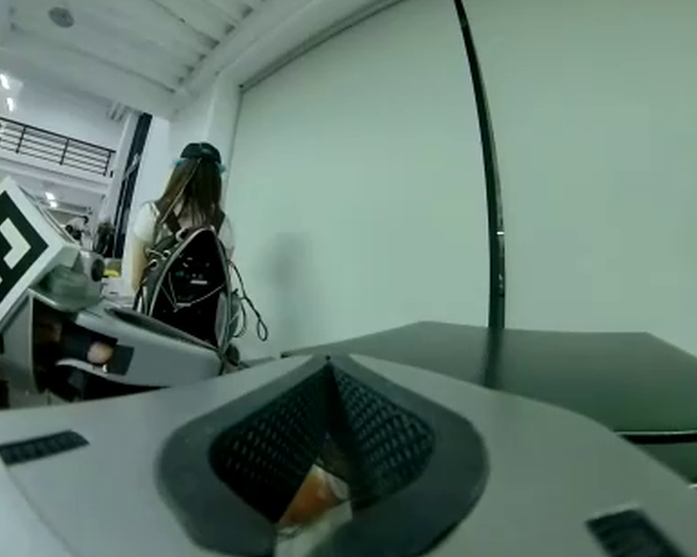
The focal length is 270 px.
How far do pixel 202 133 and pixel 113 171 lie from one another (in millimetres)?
5582

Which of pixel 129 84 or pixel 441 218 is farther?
pixel 129 84

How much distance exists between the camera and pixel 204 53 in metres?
1.637

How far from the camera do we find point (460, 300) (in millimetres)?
909

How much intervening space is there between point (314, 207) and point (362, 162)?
0.325 meters

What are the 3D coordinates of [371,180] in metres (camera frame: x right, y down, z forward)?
(0.101, -0.417, 1.117)

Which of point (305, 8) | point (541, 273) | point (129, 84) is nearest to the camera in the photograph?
point (541, 273)

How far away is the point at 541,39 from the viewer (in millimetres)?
677

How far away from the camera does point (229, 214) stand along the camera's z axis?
1751 mm

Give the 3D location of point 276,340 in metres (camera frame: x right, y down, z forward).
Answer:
(-0.369, 0.329, 1.416)

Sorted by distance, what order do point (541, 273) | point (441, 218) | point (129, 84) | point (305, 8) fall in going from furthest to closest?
point (129, 84) > point (305, 8) > point (441, 218) > point (541, 273)

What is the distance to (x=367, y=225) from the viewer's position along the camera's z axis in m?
1.124

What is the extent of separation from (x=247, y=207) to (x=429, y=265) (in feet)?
3.959

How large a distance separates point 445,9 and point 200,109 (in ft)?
6.514

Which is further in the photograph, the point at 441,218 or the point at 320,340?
the point at 320,340

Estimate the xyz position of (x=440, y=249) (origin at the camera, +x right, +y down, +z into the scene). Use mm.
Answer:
(327, -97, 952)

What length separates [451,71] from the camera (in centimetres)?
89.4

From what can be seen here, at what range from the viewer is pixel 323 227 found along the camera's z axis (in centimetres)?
126.0

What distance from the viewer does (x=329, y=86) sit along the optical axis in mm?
1267

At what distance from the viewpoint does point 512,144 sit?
0.807m

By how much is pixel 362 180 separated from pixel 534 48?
907mm

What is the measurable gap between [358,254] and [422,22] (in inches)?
46.51

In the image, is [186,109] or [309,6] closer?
[309,6]
